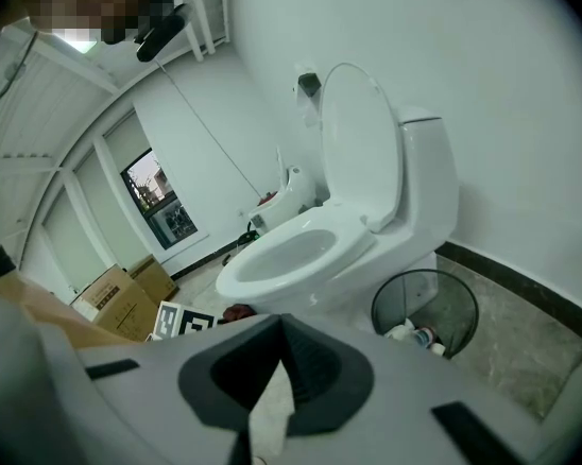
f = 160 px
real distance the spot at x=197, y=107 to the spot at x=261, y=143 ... 1.00m
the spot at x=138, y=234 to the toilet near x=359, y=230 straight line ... 2.89m
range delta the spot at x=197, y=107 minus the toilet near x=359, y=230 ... 1.21m
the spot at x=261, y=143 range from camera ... 1.84m
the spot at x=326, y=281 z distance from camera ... 0.31m
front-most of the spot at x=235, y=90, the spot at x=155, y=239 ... the spot at x=235, y=90
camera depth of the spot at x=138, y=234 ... 1.84m
